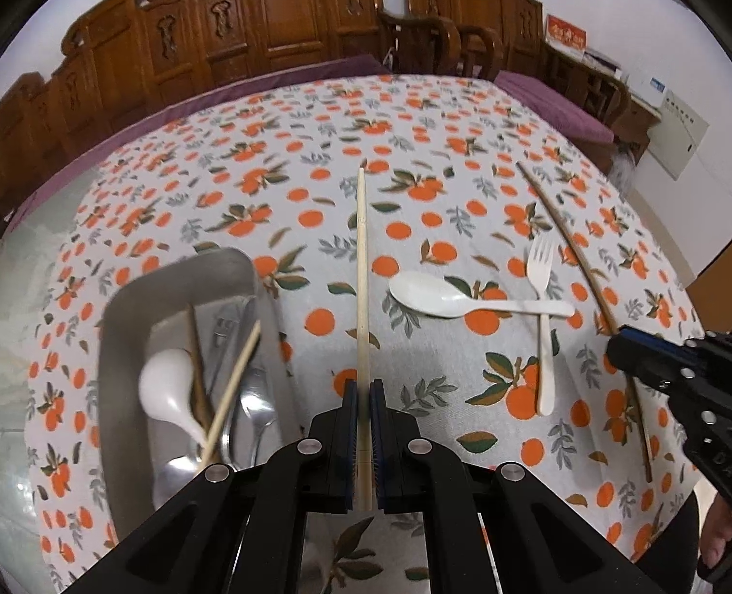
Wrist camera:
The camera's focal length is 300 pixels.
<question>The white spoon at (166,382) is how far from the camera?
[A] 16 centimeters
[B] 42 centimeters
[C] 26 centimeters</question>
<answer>A</answer>
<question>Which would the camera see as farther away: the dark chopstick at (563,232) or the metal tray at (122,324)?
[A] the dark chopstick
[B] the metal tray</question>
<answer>A</answer>
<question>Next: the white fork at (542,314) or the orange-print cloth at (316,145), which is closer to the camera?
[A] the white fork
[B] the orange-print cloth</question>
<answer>A</answer>
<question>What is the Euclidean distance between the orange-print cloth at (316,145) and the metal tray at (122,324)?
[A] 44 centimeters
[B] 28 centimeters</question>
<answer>B</answer>
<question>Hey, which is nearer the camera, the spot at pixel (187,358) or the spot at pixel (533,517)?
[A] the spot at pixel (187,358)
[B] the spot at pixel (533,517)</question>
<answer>B</answer>
